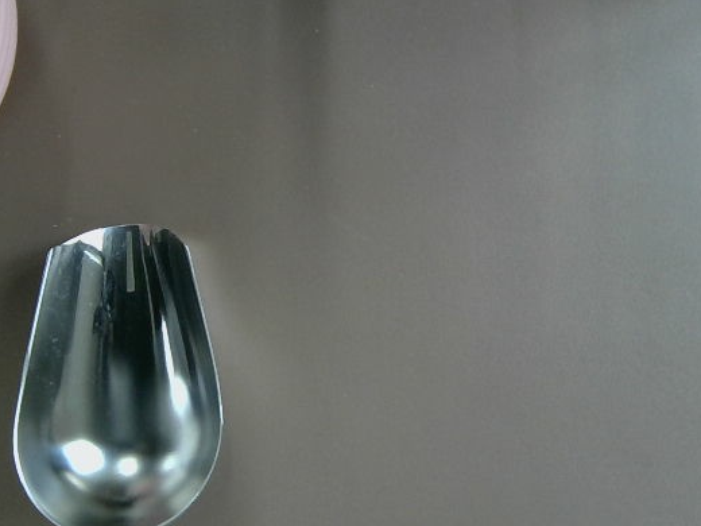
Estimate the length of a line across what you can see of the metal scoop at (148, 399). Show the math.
Real size ≈ 9.5 cm
Edge pixels: (21, 380), (221, 411)
Size in the image = sqrt((221 - 21)^2 + (411 - 380)^2) = 202 px
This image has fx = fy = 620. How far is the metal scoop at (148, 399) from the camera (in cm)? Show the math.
Distance = focal length * real size / size in the image = 620 * 9.5 / 202 = 29.2 cm
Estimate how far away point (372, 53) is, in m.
0.327
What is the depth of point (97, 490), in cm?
29.5
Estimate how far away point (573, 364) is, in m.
0.328
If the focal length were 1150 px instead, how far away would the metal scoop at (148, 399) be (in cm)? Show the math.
Distance = focal length * real size / size in the image = 1150 * 9.5 / 202 = 54.1 cm
